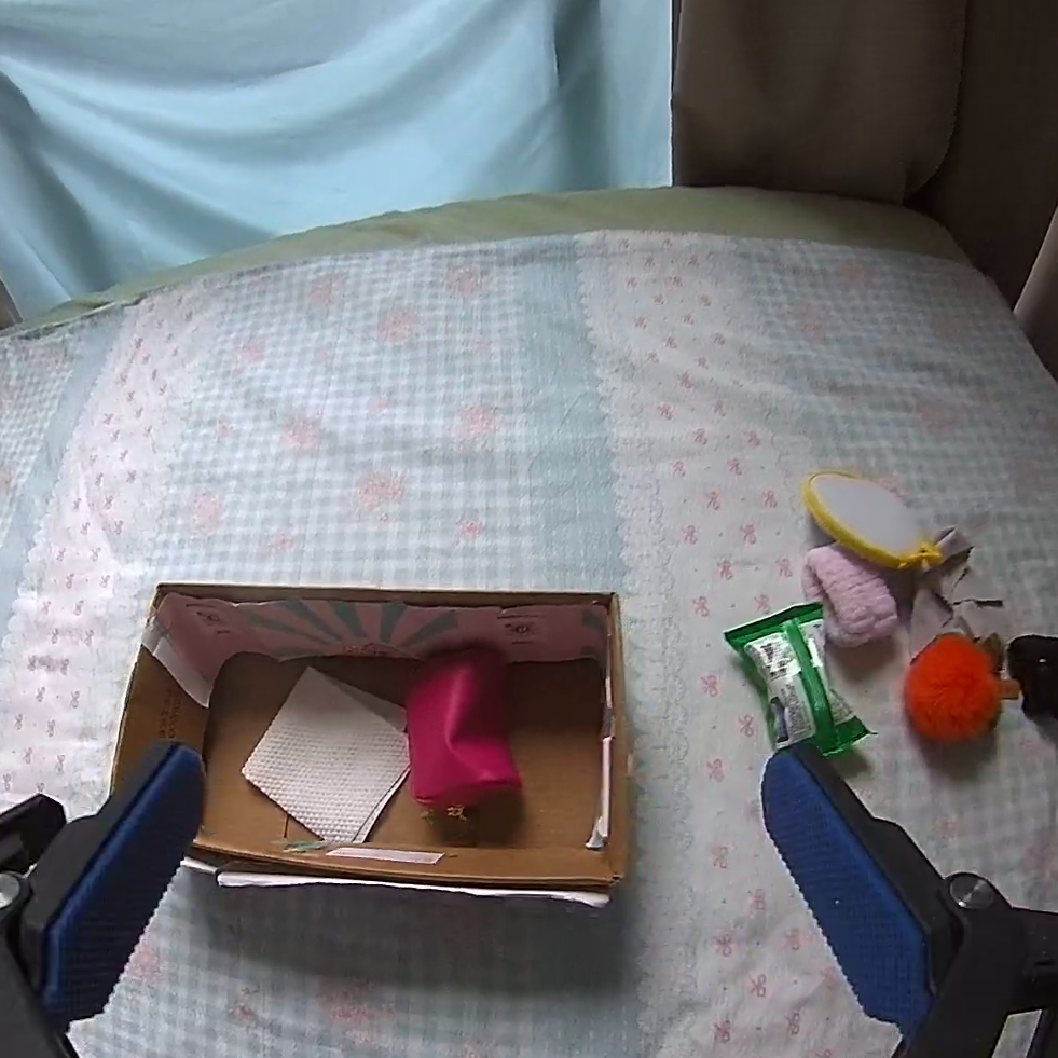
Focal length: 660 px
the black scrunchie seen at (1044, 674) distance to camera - 36 cm
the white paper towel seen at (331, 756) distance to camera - 45 cm
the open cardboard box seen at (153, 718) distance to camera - 41 cm
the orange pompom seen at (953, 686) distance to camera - 36 cm
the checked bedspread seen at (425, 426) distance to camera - 59 cm
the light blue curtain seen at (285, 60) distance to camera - 73 cm
